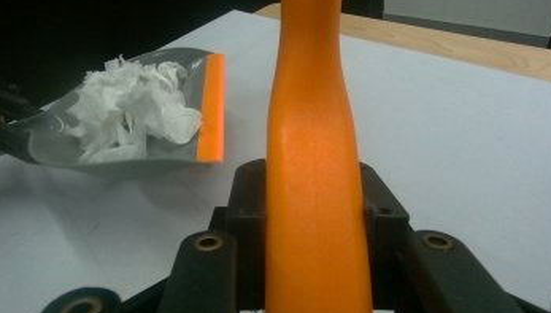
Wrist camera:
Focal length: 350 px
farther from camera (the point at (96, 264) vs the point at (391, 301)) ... point at (96, 264)
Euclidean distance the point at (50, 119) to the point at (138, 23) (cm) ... 33.3
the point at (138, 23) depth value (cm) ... 55.8
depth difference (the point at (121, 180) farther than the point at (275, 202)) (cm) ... 25.2
